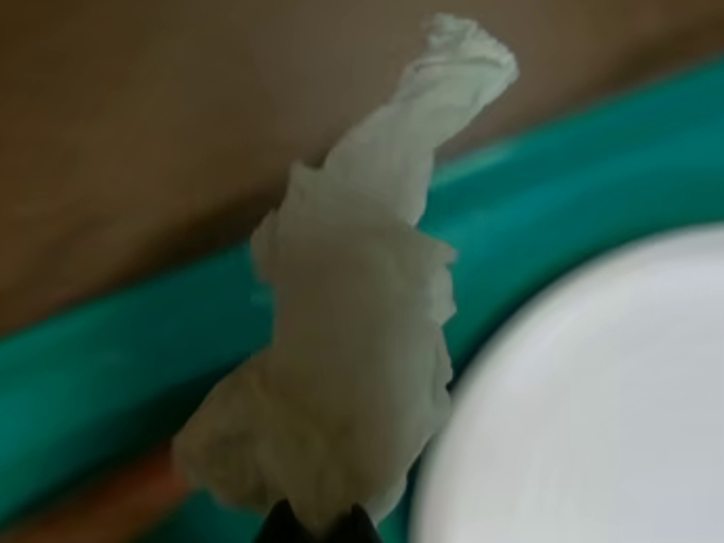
- pixel (x=421, y=47) range from camera: 20.0 cm
- camera depth of pixel (x=186, y=158): 19.8 cm
- pixel (x=489, y=146) depth: 20.3 cm
- estimated 3D distance, pixel (x=602, y=234) to pixel (x=489, y=146): 4.3 cm
- distance from camera to pixel (x=712, y=97): 20.6 cm
- pixel (x=602, y=234) depth from viewpoint: 20.7 cm
- pixel (x=438, y=15) depth from viewpoint: 19.9 cm
- pixel (x=146, y=41) distance from lens: 19.4 cm
